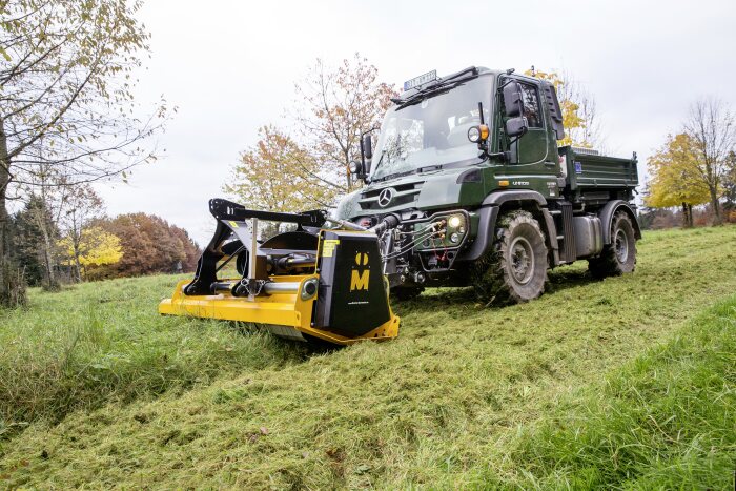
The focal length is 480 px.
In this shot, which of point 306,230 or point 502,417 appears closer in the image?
point 502,417

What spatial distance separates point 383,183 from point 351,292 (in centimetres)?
242

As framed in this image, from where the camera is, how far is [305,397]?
2.71 m

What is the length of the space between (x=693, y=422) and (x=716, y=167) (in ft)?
107

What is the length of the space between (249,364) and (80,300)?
7.12 m

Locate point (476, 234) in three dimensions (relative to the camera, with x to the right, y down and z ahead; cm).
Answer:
(112, -11, 492)

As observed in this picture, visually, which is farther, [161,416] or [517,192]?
[517,192]

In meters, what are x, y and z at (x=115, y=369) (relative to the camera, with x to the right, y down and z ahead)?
(-1.66, 0.81, 3.14)

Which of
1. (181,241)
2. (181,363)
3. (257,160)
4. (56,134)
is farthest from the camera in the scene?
(181,241)

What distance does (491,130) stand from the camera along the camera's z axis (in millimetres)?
5332

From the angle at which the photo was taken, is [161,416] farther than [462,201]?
No

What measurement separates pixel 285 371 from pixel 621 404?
2081mm

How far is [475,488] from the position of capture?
66.1 inches

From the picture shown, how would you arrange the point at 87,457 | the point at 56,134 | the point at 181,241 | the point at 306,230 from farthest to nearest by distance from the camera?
1. the point at 181,241
2. the point at 56,134
3. the point at 306,230
4. the point at 87,457

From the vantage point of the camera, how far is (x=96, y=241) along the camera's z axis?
2772 centimetres

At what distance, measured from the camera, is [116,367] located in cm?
315

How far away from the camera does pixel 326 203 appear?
15.2 metres

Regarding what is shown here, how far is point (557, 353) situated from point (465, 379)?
89 centimetres

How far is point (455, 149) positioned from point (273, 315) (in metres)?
3.00

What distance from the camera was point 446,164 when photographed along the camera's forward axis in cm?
545

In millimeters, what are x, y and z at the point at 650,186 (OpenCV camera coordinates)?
(18995, -3962, 32188)

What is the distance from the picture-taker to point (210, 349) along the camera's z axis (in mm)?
3566

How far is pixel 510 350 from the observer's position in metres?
3.36
